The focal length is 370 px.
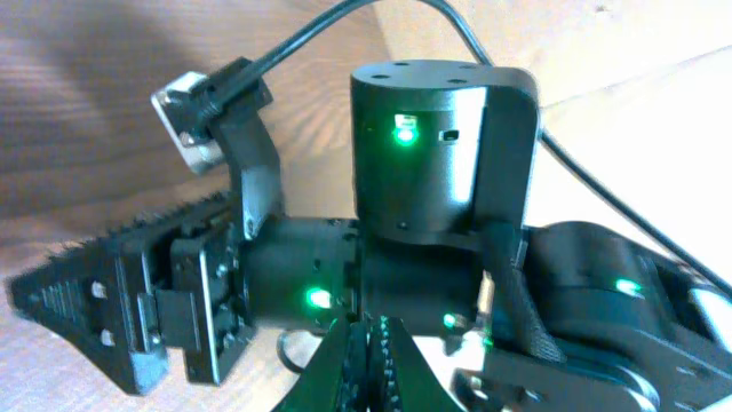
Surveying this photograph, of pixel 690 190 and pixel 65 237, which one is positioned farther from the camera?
pixel 690 190

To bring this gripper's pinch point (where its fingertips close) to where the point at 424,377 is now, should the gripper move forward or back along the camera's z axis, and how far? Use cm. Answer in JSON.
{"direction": "back", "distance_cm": 3.1}

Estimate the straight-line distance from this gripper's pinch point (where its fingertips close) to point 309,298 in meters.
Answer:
0.072

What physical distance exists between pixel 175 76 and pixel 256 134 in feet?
0.639

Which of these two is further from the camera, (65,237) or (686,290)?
(65,237)

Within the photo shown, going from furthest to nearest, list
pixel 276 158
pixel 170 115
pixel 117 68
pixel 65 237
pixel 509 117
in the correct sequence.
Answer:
pixel 117 68 > pixel 65 237 > pixel 276 158 > pixel 170 115 > pixel 509 117

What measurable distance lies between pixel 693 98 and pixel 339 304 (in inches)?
28.16

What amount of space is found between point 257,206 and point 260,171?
0.016 meters

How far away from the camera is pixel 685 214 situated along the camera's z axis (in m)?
0.638

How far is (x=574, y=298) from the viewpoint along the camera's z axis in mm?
136

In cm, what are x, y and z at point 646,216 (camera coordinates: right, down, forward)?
(50.2, 1.9, 66.4)

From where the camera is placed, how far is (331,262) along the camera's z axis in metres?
0.162

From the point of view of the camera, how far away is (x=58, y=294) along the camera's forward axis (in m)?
0.154

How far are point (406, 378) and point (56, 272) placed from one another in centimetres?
16.0

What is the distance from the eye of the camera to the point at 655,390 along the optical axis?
0.128 metres

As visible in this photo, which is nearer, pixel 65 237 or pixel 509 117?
pixel 509 117

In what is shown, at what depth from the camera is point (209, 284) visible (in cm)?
14.3

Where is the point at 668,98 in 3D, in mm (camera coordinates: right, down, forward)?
(490, -176, 601)

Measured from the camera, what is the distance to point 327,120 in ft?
1.673

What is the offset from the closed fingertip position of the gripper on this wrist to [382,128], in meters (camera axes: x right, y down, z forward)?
(0.005, -0.059, 0.027)

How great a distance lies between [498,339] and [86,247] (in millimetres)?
161

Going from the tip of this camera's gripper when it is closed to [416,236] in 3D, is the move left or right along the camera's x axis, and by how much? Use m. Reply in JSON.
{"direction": "right", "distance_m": 0.019}

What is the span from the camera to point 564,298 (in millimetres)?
138

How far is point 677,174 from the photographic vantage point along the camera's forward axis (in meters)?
0.627

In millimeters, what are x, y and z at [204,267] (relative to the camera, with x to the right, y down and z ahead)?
(-62, 23, 139)

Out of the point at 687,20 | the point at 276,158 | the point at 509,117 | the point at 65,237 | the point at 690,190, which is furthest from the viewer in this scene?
the point at 690,190

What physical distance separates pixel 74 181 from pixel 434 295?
0.766 feet
